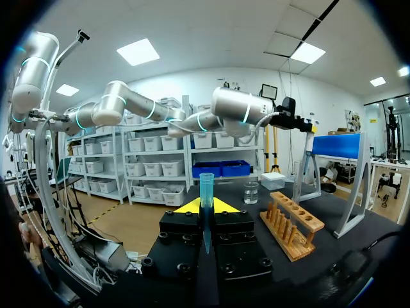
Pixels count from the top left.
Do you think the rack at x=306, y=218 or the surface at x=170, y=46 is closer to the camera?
The rack at x=306, y=218, by the look of it.
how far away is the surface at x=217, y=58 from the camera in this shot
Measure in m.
Around 2.133 m.
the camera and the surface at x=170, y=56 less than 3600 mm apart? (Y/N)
Y
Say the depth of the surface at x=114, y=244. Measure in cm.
About 62.2 cm from the camera.
